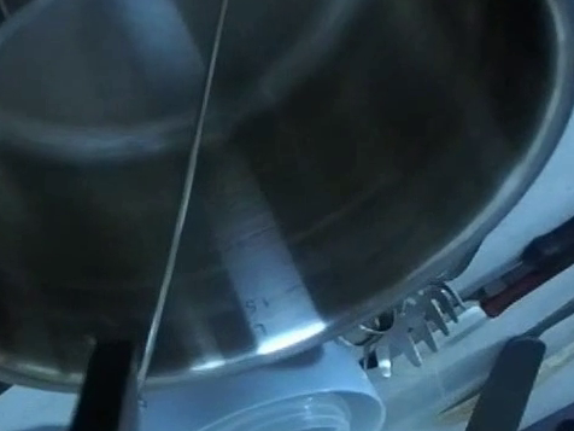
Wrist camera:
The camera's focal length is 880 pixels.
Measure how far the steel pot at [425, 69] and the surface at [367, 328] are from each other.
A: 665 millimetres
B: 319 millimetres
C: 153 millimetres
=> B
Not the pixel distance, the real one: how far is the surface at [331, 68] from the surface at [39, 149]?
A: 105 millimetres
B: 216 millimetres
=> A
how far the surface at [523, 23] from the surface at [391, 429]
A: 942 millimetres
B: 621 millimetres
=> B
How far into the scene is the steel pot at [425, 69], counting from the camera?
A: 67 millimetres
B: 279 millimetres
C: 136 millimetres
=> B
